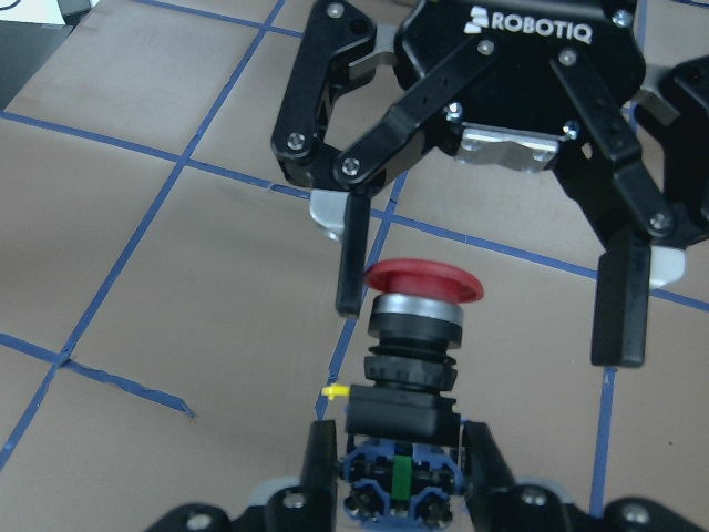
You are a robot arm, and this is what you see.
- button in view: True.
